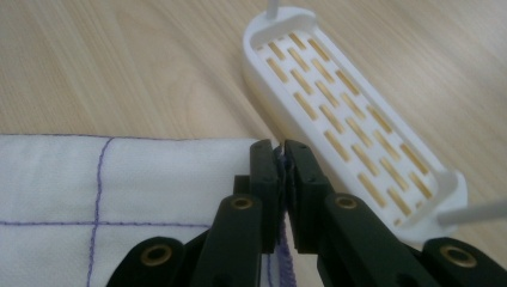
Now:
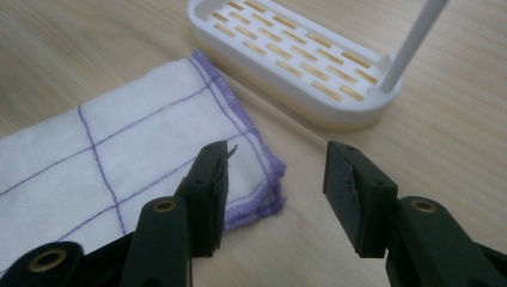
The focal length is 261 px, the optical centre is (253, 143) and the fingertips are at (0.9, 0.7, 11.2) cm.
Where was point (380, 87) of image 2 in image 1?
[437, 218]
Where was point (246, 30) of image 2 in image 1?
[302, 78]
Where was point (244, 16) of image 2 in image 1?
[304, 58]
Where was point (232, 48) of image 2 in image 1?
[278, 99]
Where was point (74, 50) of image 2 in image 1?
[99, 33]
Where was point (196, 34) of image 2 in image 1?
[244, 64]
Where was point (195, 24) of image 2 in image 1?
[246, 55]
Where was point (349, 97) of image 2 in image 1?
[395, 205]
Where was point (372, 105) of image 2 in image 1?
[422, 237]
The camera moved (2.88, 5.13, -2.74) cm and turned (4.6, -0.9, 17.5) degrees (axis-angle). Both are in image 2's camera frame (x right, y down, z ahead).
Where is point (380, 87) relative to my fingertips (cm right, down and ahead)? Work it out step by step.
In image 1: (437, 218)
Lens distortion: small
Corrected for the turn = (437, 218) rotated by (-4.6, 0.9, -17.5) degrees = (464, 180)
Disparity in y = 180 - 87 = 93 px
Pixels from centre = 180 - 143 = 37 px
Depth = (focal length * move down - pixels from centre * move ahead) / disparity = (261 * 5.13 - 37 * (-2.74)) / 93 = (1338.93 - (-101.38)) / 93 = 1440.31 / 93 = 15.5 cm
Right of the camera ≈ 7.7 cm
Down from the camera ≈ -3.3 cm
From the fingertips = (right, down, depth) - fingertips = (7.7, -3.3, 15.5) - (0.9, 0.7, 11.2) = (6.8, -4.0, 4.3) cm
Between the fingers? no
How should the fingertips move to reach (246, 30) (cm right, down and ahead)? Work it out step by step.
In image 1: (302, 78)
Lens distortion: small
Corrected for the turn = (302, 78) rotated by (-4.6, 0.9, -17.5) degrees = (287, 87)
Disparity in y = 87 - 30 = 57 px
Pixels from centre = 87 - 143 = -56 px
Depth = (focal length * move down - pixels from centre * move ahead) / disparity = (261 * 5.13 - (-56) * (-2.74)) / 57 = (1338.93 - 153.44) / 57 = 1185.49 / 57 = 20.8 cm
Right of the camera = (x - centre x) * depth / focal length = (246 - 253) * 20.8 / 261 = -0.6 cm
Down from the camera = (y - centre y) * depth / focal length = (30 - 143) * 20.8 / 261 = -9.0 cm
From the fingertips = (right, down, depth) - fingertips = (-0.6, -9.0, 20.8) - (0.9, 0.7, 11.2) = (-1.5, -9.7, 9.6) cm
Between the fingers? no
